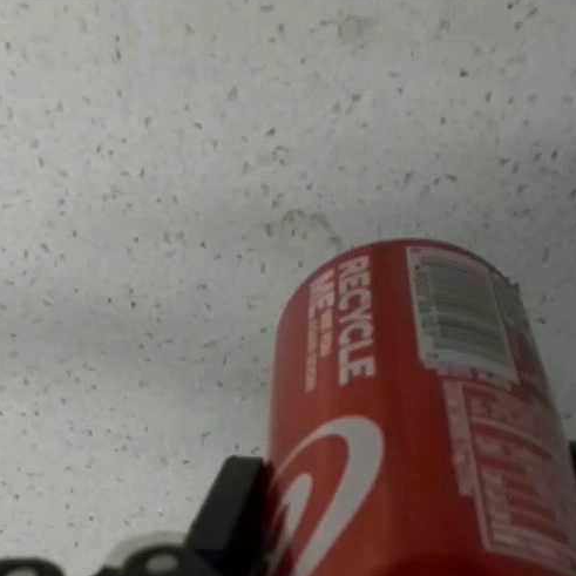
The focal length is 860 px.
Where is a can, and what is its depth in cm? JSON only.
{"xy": [426, 550], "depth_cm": 11.9}
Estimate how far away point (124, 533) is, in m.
0.367
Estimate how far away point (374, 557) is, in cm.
12.2
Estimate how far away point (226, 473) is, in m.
0.155
